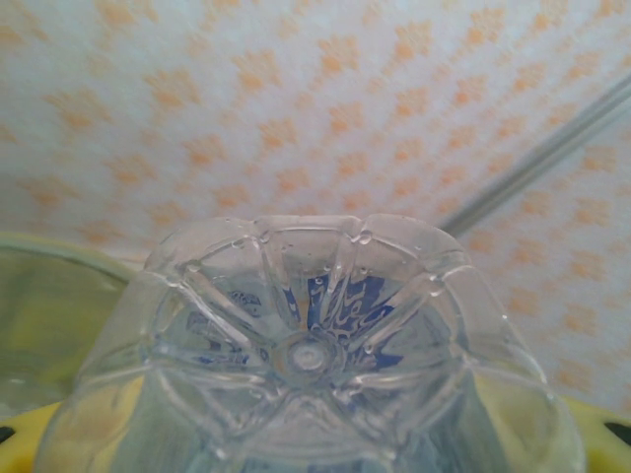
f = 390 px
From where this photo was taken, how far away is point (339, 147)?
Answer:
55.8 centimetres
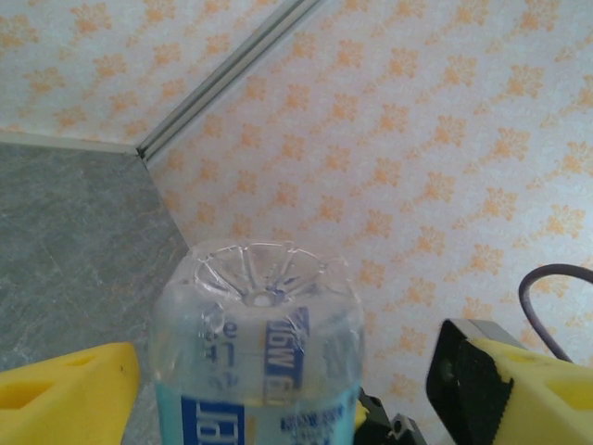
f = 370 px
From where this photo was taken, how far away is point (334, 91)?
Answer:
66.7 centimetres
